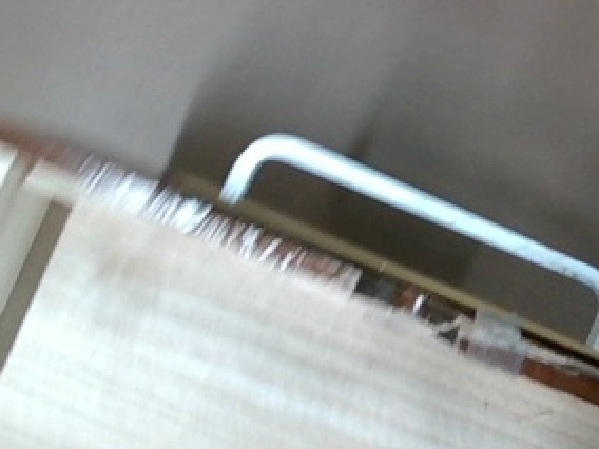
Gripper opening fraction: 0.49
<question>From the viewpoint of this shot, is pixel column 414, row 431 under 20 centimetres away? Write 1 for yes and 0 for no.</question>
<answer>0</answer>
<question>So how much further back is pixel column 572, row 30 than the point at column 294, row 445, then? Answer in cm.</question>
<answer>8.2 centimetres</answer>
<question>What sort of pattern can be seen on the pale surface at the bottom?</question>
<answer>Faint streaks, like wood grain</answer>
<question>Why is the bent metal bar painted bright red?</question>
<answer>It isn't red; it's silvery white.</answer>
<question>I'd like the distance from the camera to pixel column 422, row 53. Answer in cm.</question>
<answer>45.4 centimetres</answer>
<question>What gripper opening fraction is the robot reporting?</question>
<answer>The reported gripper opening fraction is 0.49.</answer>
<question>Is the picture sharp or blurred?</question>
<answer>The picture is blurred.</answer>
